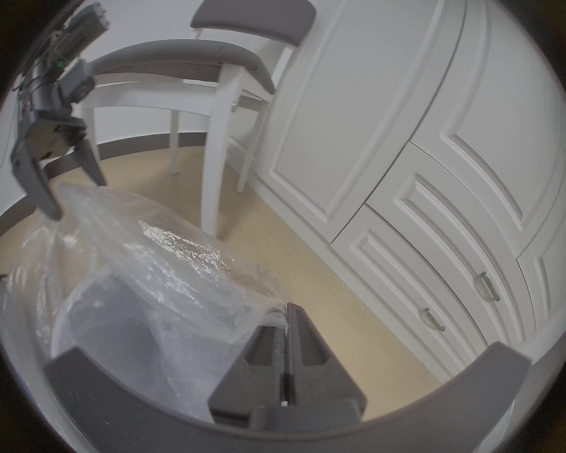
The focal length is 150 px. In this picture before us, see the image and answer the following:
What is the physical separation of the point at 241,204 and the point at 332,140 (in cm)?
40.8

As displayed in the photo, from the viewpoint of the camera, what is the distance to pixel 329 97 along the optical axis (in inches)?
13.13

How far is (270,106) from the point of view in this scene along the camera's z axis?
477 millimetres

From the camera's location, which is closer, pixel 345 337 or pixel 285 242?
pixel 345 337

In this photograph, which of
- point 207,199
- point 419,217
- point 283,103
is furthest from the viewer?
point 283,103

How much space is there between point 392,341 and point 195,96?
2.551 feet

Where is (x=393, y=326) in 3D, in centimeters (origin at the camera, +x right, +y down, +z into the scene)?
(37.3, 33.4, 38.8)

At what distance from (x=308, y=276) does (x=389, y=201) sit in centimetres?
31.8

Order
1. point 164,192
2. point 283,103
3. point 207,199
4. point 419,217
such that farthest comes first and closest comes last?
point 164,192 > point 283,103 > point 419,217 > point 207,199

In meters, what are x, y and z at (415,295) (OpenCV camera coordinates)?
(0.367, 0.188, 0.319)

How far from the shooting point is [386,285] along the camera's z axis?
0.379m

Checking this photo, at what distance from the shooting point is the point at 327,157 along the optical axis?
1.331 feet

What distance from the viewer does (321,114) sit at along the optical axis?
1.212ft

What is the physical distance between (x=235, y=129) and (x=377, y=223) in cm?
72.8

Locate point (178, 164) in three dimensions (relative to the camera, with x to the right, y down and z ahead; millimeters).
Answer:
(-531, -320, 648)

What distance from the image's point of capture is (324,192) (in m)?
0.446

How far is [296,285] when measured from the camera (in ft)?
1.420

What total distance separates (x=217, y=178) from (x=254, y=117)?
50.3cm

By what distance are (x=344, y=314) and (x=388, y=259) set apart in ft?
0.694

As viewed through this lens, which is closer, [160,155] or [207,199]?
[207,199]

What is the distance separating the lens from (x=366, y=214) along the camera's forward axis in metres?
0.374

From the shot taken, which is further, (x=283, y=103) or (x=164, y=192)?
(x=164, y=192)

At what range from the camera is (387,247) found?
356 millimetres
